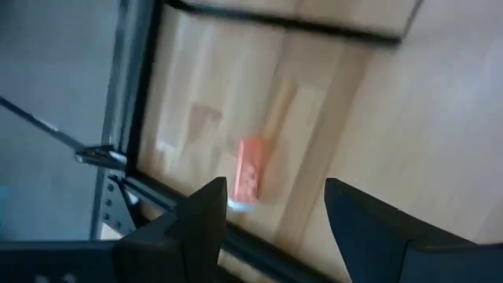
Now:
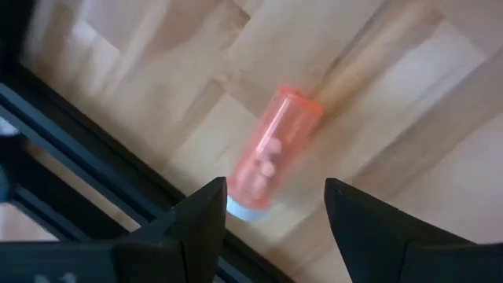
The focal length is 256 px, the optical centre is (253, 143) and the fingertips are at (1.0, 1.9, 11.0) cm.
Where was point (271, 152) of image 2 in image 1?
[251, 173]
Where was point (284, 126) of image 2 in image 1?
[252, 157]
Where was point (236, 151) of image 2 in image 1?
[235, 179]
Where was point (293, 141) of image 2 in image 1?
[259, 164]
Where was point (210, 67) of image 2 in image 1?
[212, 140]
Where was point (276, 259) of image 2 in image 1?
[280, 244]
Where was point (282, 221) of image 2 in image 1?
[273, 215]
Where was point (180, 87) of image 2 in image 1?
[203, 155]
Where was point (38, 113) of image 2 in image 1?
[146, 186]
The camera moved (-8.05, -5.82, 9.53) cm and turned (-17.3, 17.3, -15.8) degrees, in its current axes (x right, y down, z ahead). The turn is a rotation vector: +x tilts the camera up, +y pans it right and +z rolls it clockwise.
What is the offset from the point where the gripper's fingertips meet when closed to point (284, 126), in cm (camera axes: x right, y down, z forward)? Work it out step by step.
Match in image 1: (252, 157)
Lens distortion: small
With the camera's turn undone = (252, 157) rotated by (17.3, -17.3, 15.8) degrees = (178, 65)
Disparity in x = 178 - 284 = -106 px
Pixels from centre = 178 - 253 = -75 px
Depth = (focal length · move right - pixels from centre · move ahead) / disparity = (256 · (-8.05) - (-75) · 9.53) / (-106) = (-2060.8 - (-714.75)) / (-106) = -1346.05 / (-106) = 12.7 cm
Right of the camera = (x - centre x) · depth / focal length = (284 - 253) · 12.7 / 256 = 1.5 cm
Down from the camera = (y - centre y) · depth / focal length = (126 - 143) · 12.7 / 256 = -0.8 cm
Offset = (right, down, depth) - fingertips = (1.5, -0.8, 12.7) - (1.0, 1.9, 11.0) = (0.5, -2.7, 1.7) cm
If I closed now, would that point be between the fingertips? no
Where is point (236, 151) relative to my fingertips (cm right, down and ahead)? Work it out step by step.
Match in image 1: (235, 179)
Lens distortion: small
With the camera's turn undone = (235, 179) rotated by (17.3, -17.3, 15.8) degrees = (154, 83)
Disparity in x = 154 - 236 = -82 px
Pixels from centre = 154 - 253 = -99 px
Depth = (focal length · move right - pixels from centre · move ahead) / disparity = (256 · (-8.05) - (-99) · 9.53) / (-82) = (-2060.8 - (-943.47)) / (-82) = -1117.33 / (-82) = 13.6 cm
Right of the camera = (x - centre x) · depth / focal length = (236 - 253) · 13.6 / 256 = -0.9 cm
Down from the camera = (y - centre y) · depth / focal length = (151 - 143) · 13.6 / 256 = 0.4 cm
Offset = (right, down, depth) - fingertips = (-0.9, 0.4, 13.6) - (1.0, 1.9, 11.0) = (-1.9, -1.5, 2.6) cm
If I closed now, would that point be between the fingertips? no
